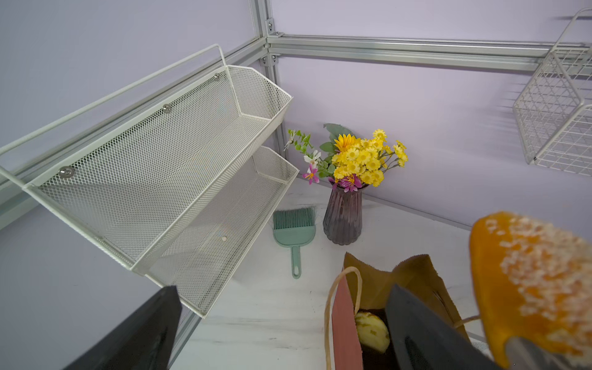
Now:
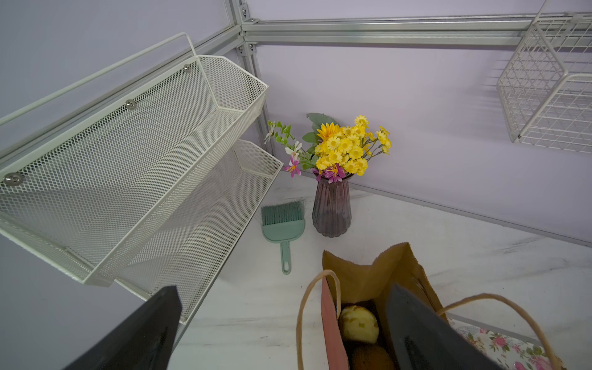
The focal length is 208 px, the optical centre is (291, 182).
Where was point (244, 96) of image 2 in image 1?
[267, 104]
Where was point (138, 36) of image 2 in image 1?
[176, 46]
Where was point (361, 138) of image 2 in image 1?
[378, 151]
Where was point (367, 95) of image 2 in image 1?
[384, 109]
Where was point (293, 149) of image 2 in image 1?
[312, 157]
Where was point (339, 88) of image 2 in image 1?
[357, 101]
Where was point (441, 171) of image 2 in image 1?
[453, 187]
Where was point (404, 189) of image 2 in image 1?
[415, 202]
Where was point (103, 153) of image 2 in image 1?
[140, 152]
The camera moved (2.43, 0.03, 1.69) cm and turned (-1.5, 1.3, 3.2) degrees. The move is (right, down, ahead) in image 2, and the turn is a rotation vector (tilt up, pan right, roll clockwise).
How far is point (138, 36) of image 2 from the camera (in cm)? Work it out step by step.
Same point in image 1: (176, 46)
Lens distortion: small, but non-square pixels can throw off triangulation
Depth by eye ≈ 31.4 cm
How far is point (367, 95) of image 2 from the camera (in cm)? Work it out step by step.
Same point in image 1: (384, 109)
Lens distortion: small
Without the rotation = (384, 109) rotated by (1.5, -1.3, -3.2) degrees = (375, 99)
Parallax in x = 375 - 367 = 8 px, too small to triangulate
Depth by eye ≈ 47.1 cm
